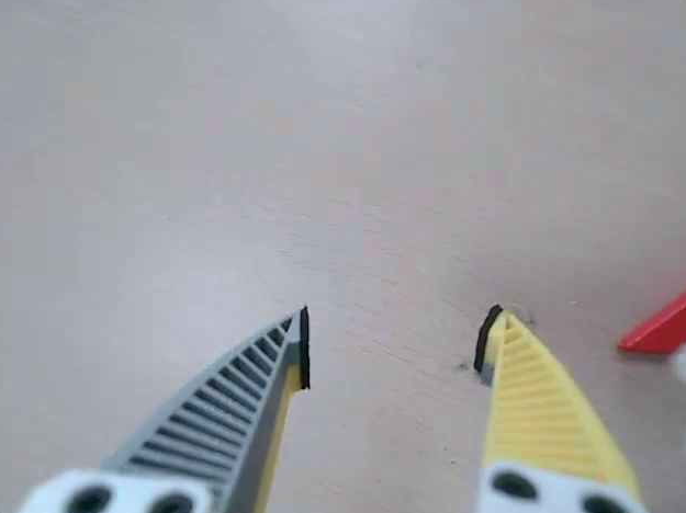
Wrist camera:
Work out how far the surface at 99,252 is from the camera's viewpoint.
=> About 211 millimetres from the camera.
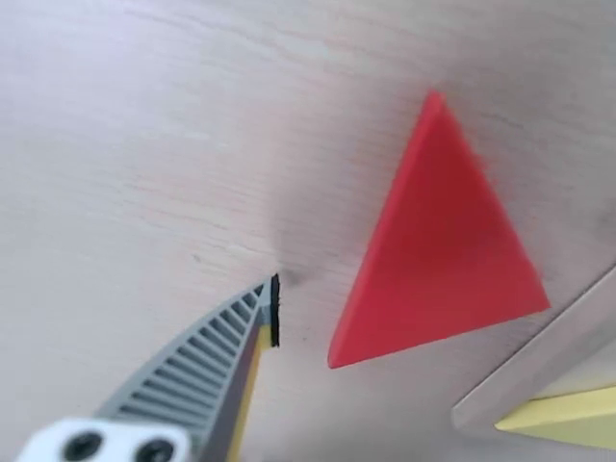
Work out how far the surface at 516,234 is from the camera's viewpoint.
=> About 107 millimetres from the camera.
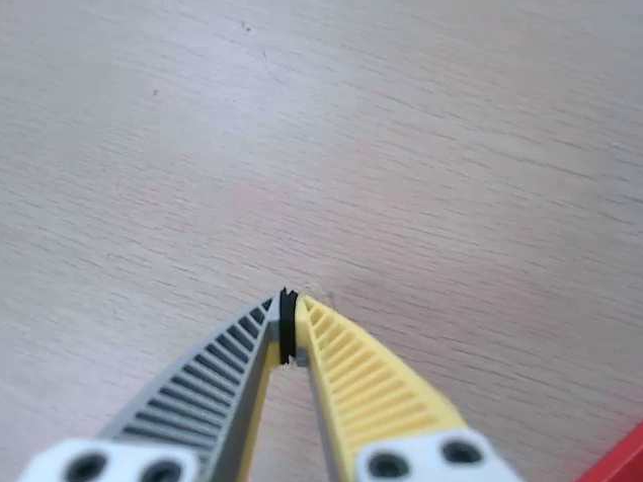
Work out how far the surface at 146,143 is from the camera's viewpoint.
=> About 153 millimetres from the camera.
